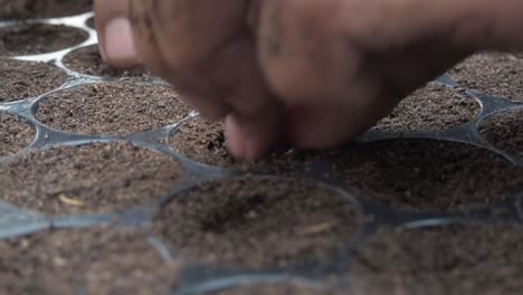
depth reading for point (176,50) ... 0.249 m
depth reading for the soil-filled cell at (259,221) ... 0.258 m
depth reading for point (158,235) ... 0.252 m
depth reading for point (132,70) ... 0.377 m
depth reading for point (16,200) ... 0.271 m
